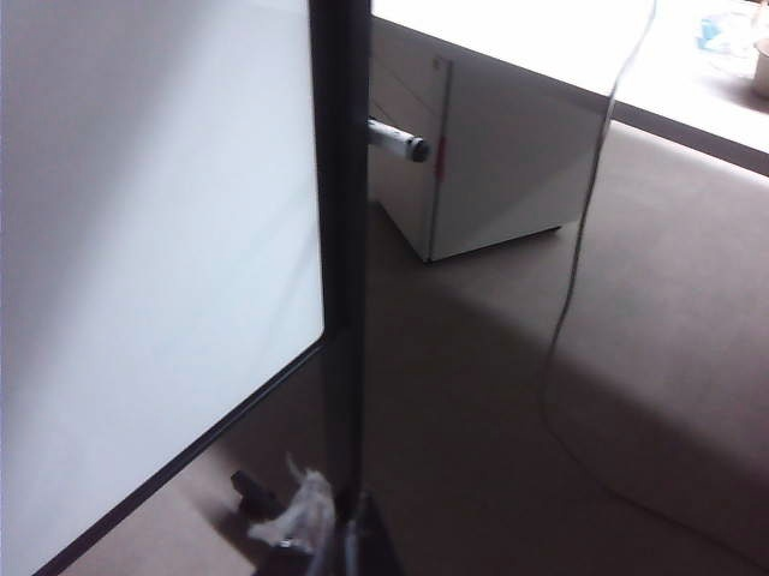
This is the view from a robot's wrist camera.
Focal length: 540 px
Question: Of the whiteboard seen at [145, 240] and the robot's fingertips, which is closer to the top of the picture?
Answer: the whiteboard seen at [145, 240]

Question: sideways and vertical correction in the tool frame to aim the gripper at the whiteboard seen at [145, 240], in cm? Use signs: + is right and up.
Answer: [-11.8, -3.3]

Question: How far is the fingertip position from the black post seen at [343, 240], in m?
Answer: 0.327

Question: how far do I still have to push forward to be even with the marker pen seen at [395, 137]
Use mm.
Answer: 295

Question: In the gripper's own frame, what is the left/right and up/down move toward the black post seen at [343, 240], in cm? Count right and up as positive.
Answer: [-3.3, -8.8]

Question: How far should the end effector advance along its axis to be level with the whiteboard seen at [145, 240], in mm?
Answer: 188

